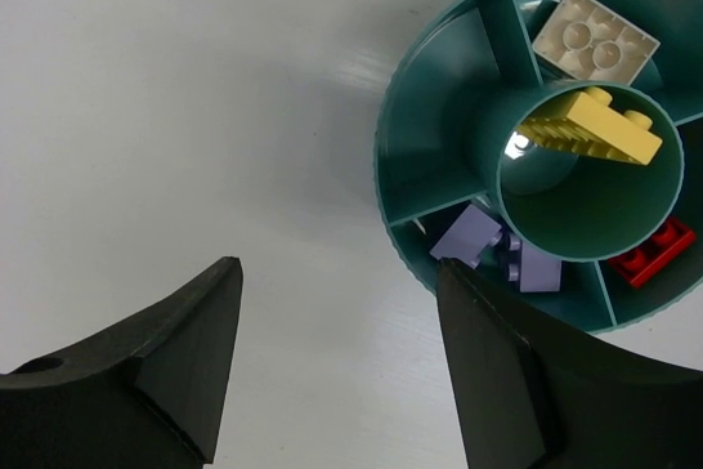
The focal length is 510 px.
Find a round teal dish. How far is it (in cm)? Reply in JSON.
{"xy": [470, 79], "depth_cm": 26.1}
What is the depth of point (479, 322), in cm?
10.5
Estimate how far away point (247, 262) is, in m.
0.316
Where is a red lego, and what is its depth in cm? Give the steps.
Location: (639, 264)
Opposite edges: (622, 275), (684, 224)
Span in pixels = sqrt((684 - 622)^2 + (275 - 224)^2) = 80 px
Real span ≈ 3.2 cm
Depth = focal length * real span / span in pixels = 510 * 3.2 / 80 = 20.4 cm
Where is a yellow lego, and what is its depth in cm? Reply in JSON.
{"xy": [576, 123], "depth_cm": 16.4}
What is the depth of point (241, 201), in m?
0.308
